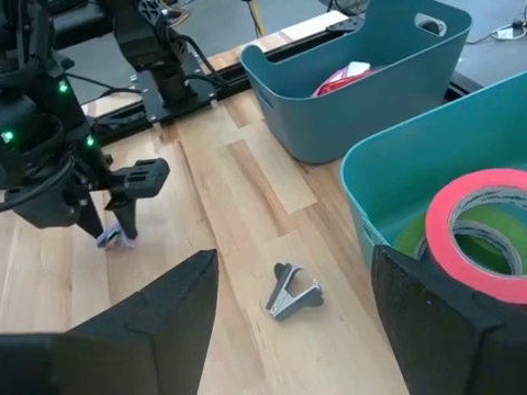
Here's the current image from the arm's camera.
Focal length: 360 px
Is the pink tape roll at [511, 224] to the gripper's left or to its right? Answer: The answer is right.
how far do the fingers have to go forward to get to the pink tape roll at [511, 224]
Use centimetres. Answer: Around 18.7 centimetres forward.
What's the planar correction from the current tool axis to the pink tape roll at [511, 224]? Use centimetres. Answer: Shift 20.6 centimetres right and 7.4 centimetres down.
